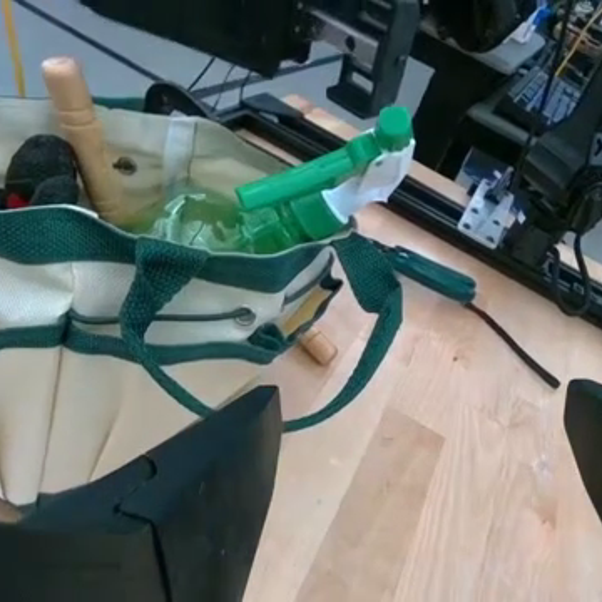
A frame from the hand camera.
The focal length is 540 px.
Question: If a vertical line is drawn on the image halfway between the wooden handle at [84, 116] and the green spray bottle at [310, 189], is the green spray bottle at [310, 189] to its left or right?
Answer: right

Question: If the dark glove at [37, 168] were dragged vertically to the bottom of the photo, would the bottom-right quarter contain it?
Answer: no

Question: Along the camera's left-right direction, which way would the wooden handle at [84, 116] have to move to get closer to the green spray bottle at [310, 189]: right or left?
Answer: right

